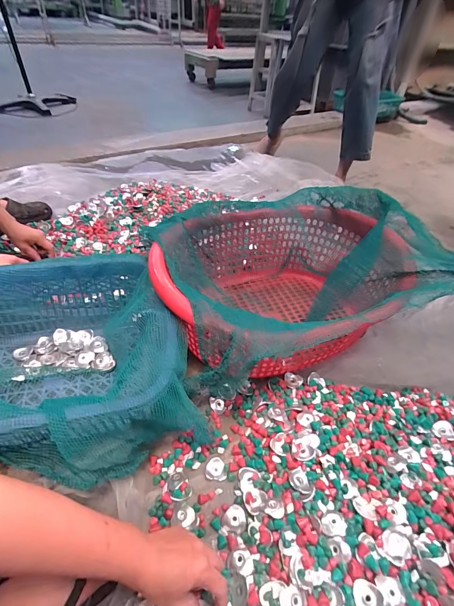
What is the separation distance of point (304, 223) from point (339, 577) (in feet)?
2.253

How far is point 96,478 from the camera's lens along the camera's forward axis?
0.432m

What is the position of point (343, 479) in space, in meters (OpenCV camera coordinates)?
(0.181, 0.273, 0.489)

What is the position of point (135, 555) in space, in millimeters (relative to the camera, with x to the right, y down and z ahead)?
(-98, 269, 338)

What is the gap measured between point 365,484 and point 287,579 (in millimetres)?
173

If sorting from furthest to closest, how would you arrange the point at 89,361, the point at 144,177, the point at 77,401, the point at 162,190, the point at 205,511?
1. the point at 144,177
2. the point at 162,190
3. the point at 89,361
4. the point at 205,511
5. the point at 77,401

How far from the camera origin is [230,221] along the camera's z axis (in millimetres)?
752

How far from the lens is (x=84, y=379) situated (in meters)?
0.621

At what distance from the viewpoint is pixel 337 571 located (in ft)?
1.350

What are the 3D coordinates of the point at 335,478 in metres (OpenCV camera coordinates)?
(0.168, 0.270, 0.487)

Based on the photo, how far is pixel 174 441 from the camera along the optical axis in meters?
0.539

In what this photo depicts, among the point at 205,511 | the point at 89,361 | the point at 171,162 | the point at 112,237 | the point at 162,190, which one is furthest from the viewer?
the point at 171,162

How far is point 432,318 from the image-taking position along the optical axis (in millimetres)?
728

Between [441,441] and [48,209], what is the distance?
1213mm

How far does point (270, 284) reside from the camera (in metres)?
0.852

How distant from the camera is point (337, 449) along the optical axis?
0.524 metres

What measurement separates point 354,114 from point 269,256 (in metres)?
0.787

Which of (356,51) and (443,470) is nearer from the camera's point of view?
(443,470)

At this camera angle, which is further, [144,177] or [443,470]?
[144,177]

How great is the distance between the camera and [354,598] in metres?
0.389

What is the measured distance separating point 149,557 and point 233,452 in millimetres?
221

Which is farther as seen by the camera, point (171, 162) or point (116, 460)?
point (171, 162)

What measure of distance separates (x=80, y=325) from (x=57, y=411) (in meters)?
0.322
